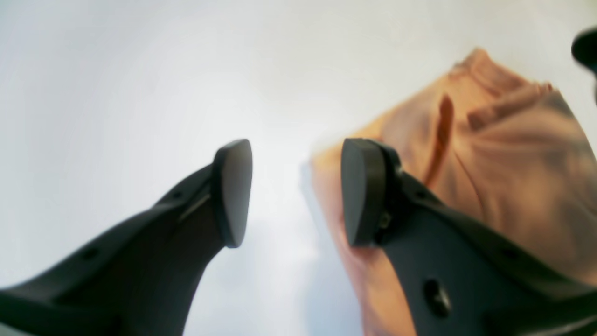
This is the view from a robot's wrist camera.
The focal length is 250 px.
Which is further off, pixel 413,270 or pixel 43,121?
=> Pixel 43,121.
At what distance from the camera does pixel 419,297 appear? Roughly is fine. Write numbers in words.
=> Eight centimetres.
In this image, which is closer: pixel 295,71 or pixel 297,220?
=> Pixel 297,220.
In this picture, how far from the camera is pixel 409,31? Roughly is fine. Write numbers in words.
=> Twenty-four centimetres.
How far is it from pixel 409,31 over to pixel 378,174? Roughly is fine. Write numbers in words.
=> Twenty-two centimetres.
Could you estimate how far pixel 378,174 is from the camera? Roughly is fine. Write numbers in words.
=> Nine centimetres.
